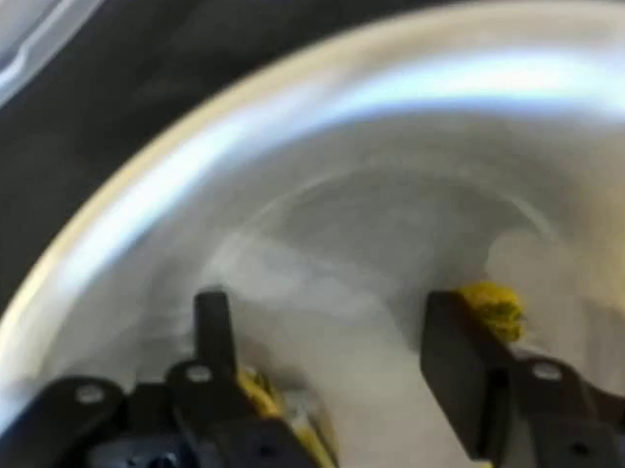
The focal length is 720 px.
For this image, determine the depth of the spot at x=509, y=153. Measure in millimetres. Return JSON.
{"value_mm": 164}
Please report the distance between the lens and the spot at x=364, y=284. Measure in millimetres. Return JSON.
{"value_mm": 180}
From this vantage point, how far off is the spot at x=57, y=82? Measure in millimetres. Return JSON.
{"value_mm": 164}
What is the distance between the camera and the spot at x=186, y=58? Measure in millimetres. Return JSON.
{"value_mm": 167}
depth of the spot at x=279, y=47
Measure in millimetres. Return JSON.
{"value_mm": 169}
From where this photo was taken, how far away is the spot at x=381, y=183? Measure in millimetres. Return JSON.
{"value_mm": 173}
How much distance separates the camera from the spot at x=455, y=289? Measure in millimetres. Return JSON.
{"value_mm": 171}
